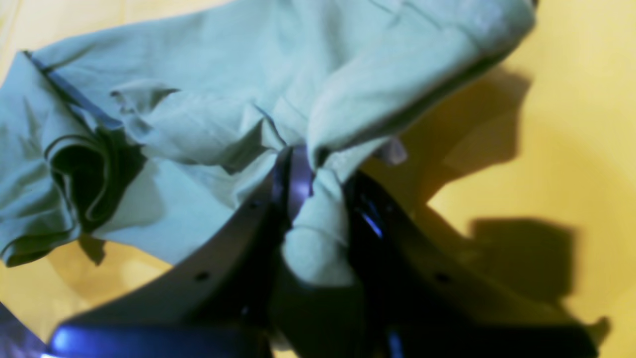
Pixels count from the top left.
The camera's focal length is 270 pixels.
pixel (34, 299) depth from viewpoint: 22.9 centimeters.
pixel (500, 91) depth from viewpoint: 15.2 centimeters.
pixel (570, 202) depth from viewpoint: 14.1 centimeters.
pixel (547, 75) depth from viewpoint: 14.7 centimeters.
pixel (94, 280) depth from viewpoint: 21.5 centimeters.
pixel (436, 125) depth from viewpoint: 15.8 centimeters.
